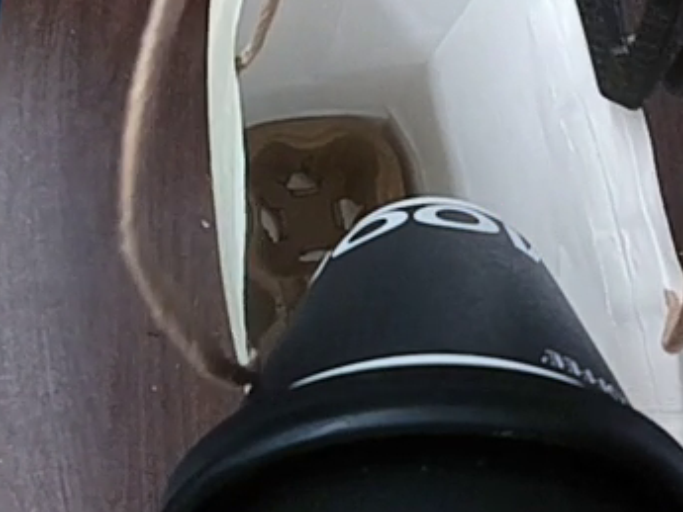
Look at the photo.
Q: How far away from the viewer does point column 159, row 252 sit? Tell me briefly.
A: Around 16.2 inches.
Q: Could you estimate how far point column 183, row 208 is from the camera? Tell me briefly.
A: Its depth is about 16.6 inches.
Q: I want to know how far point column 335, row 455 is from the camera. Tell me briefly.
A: Approximately 3.0 inches.
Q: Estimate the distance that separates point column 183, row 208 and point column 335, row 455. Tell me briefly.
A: Estimated: 14.3 inches.
